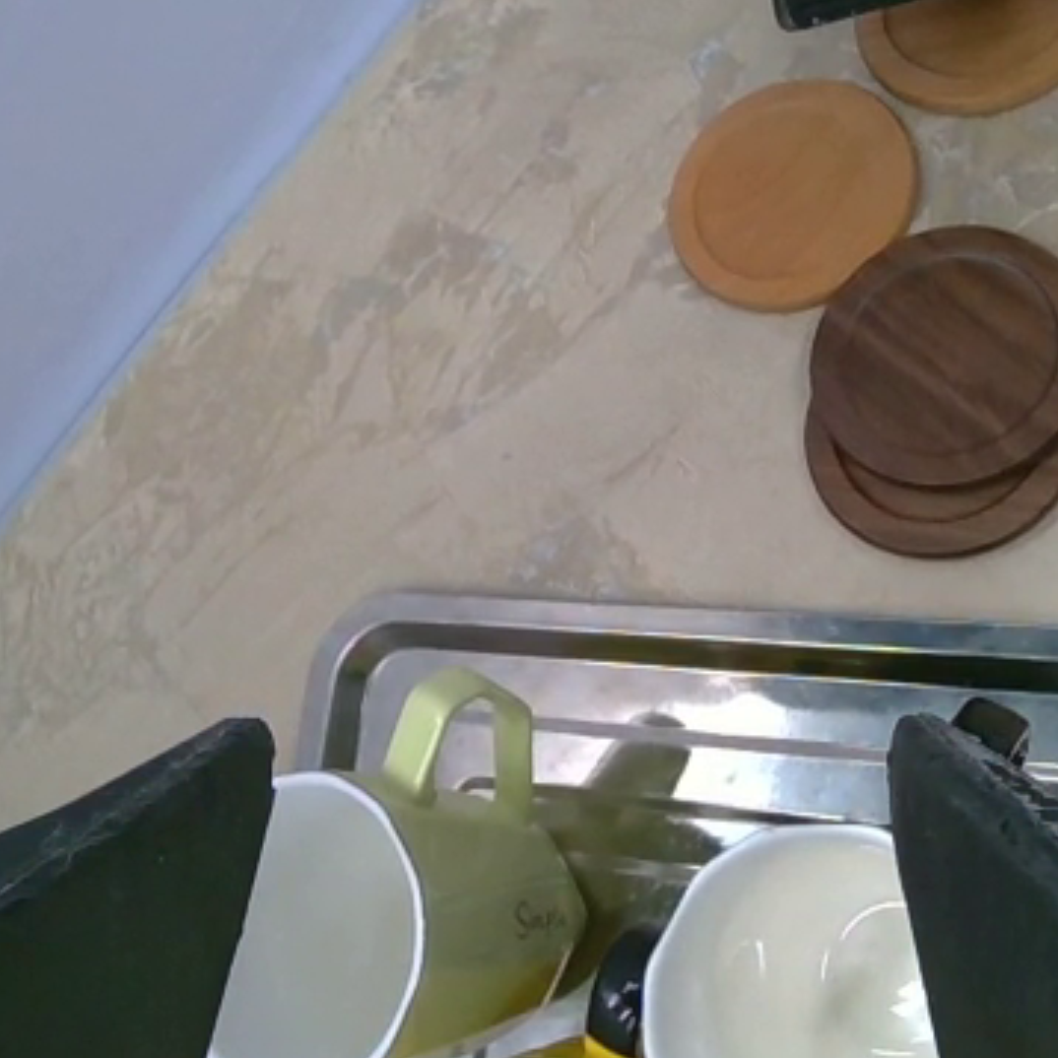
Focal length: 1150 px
Question: Would the lighter orange-brown wooden coaster near (799, 178) be too wide to fit between fingers spread 20 centimeters apart?
Answer: Nope.

Question: Please state how far the lighter orange-brown wooden coaster near (799, 178) has to travel left/right, up/down and forward/back, in directions relative to the camera, to get to the silver tray near (695, 731).
Answer: Left by 3.8 centimeters; down by 19.4 centimeters; back by 2.5 centimeters.

